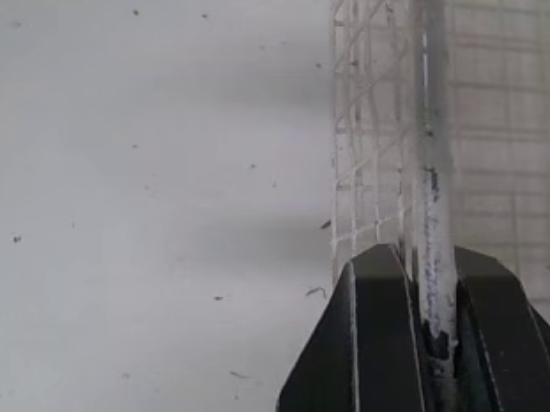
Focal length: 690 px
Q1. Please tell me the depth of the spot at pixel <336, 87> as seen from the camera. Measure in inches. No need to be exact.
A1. 7 inches

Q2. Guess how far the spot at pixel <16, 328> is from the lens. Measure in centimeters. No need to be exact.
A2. 16 centimeters

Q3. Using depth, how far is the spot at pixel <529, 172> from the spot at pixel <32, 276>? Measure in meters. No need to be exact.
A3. 0.12 meters

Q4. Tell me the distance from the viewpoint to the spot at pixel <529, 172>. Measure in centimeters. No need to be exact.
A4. 17 centimeters

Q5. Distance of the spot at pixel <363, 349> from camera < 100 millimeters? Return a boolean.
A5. True

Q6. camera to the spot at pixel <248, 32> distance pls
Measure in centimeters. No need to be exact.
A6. 17 centimeters

